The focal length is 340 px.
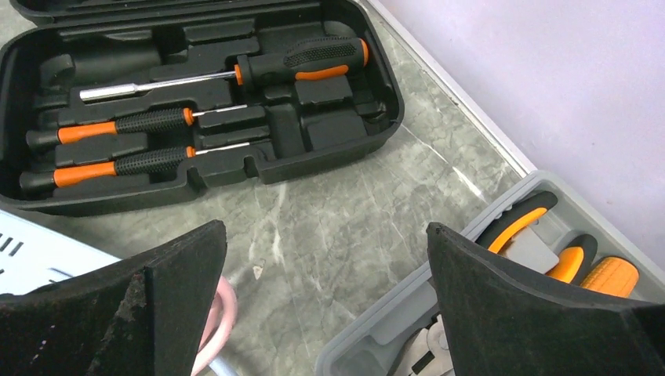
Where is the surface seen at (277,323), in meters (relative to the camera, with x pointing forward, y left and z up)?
(0.196, 0.036, -0.079)

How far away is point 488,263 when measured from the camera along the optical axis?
0.312ft

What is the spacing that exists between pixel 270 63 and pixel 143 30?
0.100 metres

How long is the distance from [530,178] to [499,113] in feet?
0.282

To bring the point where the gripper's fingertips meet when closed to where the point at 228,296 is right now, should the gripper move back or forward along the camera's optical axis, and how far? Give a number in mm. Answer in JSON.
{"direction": "forward", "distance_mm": 22}

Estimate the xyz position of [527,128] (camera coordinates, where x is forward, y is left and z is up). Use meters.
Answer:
(0.274, -0.153, 0.047)

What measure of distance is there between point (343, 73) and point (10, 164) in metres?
0.214

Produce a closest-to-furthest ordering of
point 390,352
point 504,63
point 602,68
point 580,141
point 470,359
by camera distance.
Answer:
point 470,359 < point 390,352 < point 602,68 < point 580,141 < point 504,63

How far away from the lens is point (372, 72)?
0.256m

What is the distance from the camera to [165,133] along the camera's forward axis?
0.727ft

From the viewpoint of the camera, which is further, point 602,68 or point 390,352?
point 602,68

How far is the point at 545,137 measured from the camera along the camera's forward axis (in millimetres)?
265

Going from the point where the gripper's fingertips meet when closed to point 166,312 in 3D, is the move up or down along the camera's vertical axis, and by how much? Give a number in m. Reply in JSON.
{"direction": "down", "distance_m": 0.018}

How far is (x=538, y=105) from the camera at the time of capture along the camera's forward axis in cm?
25.7

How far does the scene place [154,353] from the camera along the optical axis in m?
0.092

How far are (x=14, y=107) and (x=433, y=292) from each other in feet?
0.924

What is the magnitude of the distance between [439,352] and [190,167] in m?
0.172

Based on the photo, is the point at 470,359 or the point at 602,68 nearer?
the point at 470,359

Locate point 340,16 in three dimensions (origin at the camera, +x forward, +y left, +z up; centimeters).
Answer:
(27.7, -0.2, 14.0)

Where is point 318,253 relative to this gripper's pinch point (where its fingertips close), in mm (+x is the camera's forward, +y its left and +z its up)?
(67, 7, -24)

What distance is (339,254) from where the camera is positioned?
0.712 feet

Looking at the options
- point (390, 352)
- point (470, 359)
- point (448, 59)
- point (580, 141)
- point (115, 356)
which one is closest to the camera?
point (115, 356)

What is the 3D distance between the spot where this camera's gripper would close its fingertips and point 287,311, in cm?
7.8

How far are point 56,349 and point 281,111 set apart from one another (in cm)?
20.4

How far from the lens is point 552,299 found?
0.067 metres

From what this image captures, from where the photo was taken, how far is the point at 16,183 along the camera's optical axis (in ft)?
0.638

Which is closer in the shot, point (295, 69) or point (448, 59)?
point (295, 69)
